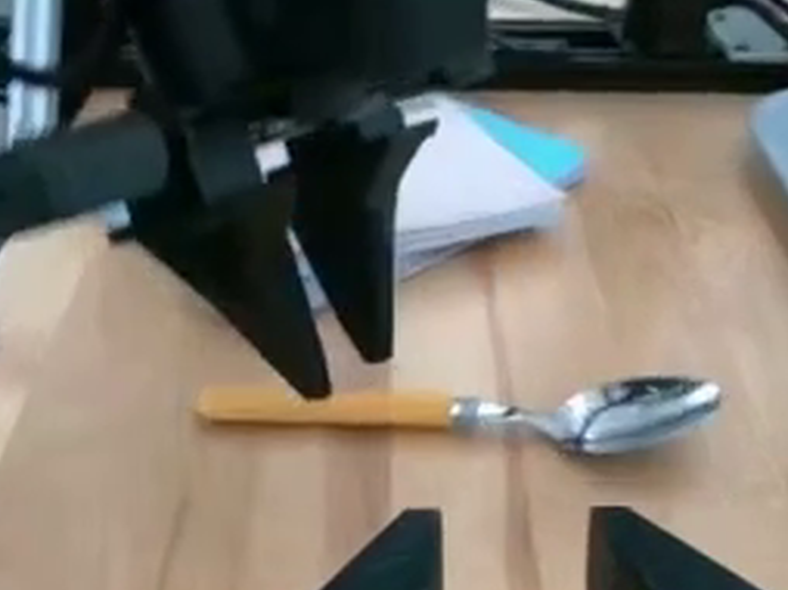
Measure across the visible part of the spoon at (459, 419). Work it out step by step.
Real span ≈ 16.7 cm
Edge pixels: (237, 424), (709, 414)
Span in pixels = √((709 − 237)² + (424 − 414)²) = 472 px
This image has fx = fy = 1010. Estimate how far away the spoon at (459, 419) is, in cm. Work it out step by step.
Distance = focal length × real span / span in pixels = 1010 × 16.7 / 472 = 35.7 cm
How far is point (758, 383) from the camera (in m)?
0.39
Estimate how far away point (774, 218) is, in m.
0.49
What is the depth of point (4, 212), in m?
0.23
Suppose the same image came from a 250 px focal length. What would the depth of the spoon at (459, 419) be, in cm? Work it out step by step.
Distance = focal length × real span / span in pixels = 250 × 16.7 / 472 = 8.8 cm
